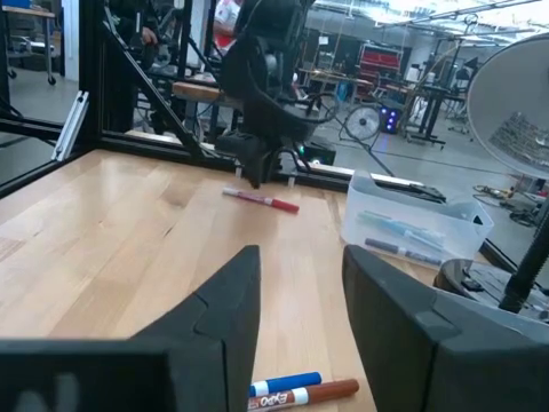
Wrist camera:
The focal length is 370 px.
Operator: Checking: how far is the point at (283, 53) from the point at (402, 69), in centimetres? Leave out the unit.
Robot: 373
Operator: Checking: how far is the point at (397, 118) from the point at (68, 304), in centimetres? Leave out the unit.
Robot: 397
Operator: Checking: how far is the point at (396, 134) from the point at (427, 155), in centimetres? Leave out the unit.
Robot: 38
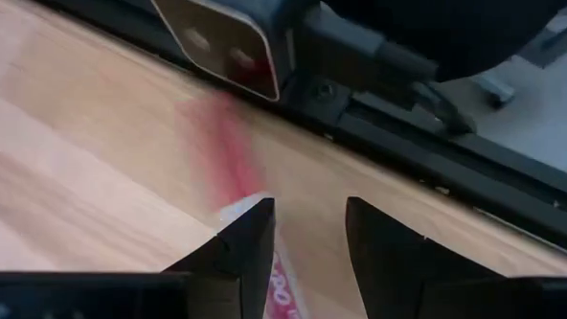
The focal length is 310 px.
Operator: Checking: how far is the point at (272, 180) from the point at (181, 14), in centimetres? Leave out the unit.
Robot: 7
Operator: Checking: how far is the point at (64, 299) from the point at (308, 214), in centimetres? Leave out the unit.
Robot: 9
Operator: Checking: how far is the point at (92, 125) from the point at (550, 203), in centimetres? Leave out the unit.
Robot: 19
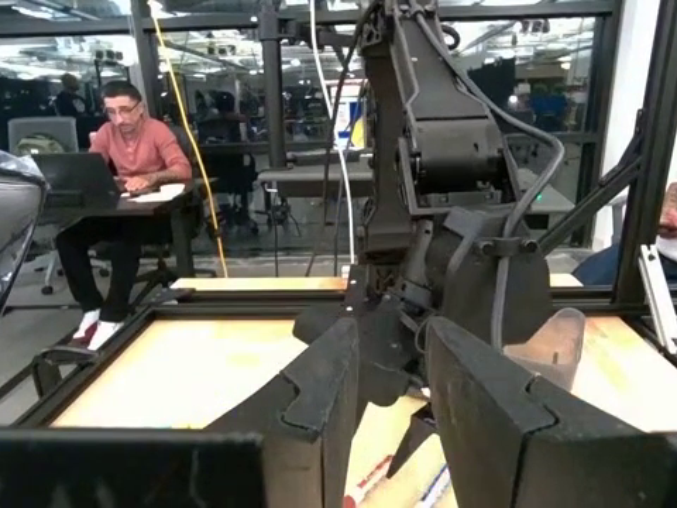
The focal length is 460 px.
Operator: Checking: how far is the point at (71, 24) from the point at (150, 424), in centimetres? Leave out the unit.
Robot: 374
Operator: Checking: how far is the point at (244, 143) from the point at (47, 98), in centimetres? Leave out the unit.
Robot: 148
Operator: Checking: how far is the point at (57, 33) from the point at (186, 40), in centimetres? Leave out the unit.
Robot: 94
